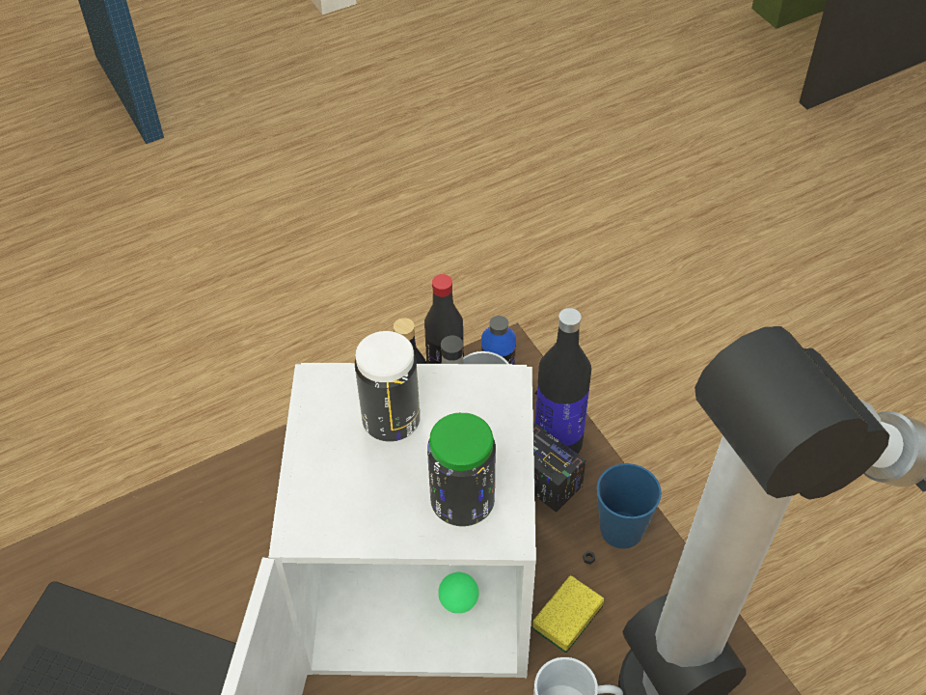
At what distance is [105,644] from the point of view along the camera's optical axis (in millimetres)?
1613

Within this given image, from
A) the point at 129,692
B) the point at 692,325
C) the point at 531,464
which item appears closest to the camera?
the point at 531,464

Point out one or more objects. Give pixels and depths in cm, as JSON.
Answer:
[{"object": "cup", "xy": [626, 499], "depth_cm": 172.3}, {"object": "sponge", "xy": [568, 614], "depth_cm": 161.8}]

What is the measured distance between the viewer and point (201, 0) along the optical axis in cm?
375.7

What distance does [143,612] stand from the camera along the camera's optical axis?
5.387ft

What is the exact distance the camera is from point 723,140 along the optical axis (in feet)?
10.865

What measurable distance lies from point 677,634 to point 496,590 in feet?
1.146

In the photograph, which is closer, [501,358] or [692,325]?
[501,358]

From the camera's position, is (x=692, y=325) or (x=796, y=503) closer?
(x=796, y=503)

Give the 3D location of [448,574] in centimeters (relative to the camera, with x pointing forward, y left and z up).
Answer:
(167.2, 2.1, -32.5)

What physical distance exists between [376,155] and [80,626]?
1.922 metres

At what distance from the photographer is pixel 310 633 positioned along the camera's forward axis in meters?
1.569

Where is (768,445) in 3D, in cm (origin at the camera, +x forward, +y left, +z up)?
(103.0, -26.9, -8.6)

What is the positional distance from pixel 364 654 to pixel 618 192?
1881 mm

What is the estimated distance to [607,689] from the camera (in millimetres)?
1497

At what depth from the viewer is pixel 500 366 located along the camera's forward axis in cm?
150.7

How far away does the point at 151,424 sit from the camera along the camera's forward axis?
2.721m

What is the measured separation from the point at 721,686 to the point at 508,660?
29.4 centimetres
